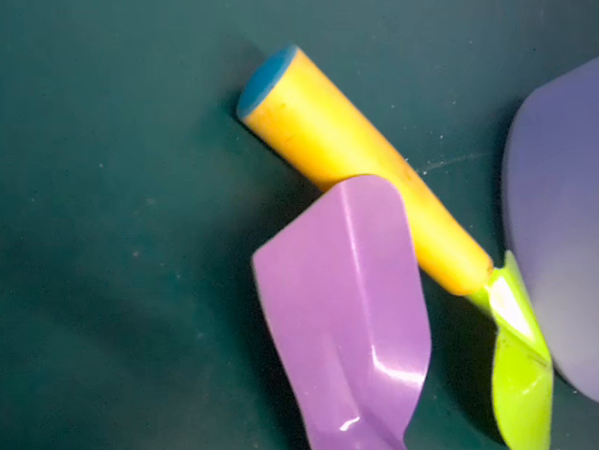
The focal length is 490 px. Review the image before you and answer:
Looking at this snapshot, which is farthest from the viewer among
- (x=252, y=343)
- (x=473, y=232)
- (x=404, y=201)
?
(x=473, y=232)

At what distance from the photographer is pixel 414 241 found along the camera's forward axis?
0.583 ft

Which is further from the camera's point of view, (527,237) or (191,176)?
(527,237)

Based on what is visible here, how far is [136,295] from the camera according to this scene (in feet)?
0.396

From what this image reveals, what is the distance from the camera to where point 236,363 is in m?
0.140

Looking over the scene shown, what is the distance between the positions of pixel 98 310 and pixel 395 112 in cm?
14.6

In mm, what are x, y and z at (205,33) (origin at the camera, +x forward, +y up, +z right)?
(152, 55, -30)

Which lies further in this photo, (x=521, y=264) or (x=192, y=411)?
(x=521, y=264)

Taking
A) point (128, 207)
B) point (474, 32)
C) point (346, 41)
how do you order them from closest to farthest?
point (128, 207)
point (346, 41)
point (474, 32)

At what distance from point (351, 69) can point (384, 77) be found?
0.063 feet

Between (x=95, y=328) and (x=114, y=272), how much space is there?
1.4 cm

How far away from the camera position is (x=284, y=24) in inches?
7.02

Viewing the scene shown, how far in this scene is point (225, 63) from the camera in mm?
156

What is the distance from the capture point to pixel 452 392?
0.211 meters

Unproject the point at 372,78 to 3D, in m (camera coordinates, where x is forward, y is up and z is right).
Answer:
(0.208, 0.052, 0.025)

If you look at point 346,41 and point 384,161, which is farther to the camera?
point 346,41

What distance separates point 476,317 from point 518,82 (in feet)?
0.407

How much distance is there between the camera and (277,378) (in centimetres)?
15.0

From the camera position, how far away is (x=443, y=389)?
207 mm

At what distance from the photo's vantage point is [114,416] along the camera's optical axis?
0.365 feet

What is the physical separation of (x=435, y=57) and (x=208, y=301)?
6.24 inches

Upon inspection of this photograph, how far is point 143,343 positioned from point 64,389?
2.3 centimetres

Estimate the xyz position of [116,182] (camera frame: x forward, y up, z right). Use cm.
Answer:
(12.2, 1.0, -4.8)
